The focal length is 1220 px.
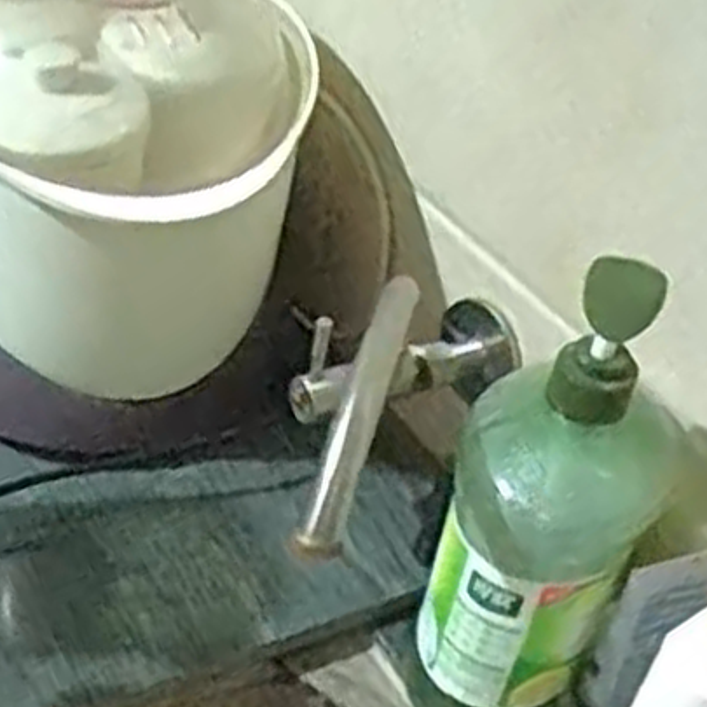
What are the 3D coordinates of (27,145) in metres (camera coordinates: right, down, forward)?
(-0.177, -0.113, 0.660)

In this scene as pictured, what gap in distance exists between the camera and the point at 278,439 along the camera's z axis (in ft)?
2.535

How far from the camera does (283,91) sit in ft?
2.372

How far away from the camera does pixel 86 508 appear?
0.719 m

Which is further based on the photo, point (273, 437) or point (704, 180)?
point (273, 437)

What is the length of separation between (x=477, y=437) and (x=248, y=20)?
12.58 inches

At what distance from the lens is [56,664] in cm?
63.0

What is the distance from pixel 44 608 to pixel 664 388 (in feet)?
1.142

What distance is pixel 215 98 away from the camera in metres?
0.717

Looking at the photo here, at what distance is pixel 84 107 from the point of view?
67.3 centimetres

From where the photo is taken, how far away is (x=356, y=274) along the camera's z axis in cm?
78.6

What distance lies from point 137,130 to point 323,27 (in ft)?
0.626

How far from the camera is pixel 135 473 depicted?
75.1 centimetres

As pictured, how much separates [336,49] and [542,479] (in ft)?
1.172

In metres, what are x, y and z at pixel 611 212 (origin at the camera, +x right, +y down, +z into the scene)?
(0.126, -0.068, 0.642)

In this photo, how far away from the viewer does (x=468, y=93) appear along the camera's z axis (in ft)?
2.391

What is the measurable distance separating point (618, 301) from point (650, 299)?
0.012m

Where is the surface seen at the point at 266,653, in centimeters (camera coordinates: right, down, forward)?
(-4.9, 17.0, 68.1)

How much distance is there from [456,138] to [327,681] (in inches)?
12.70
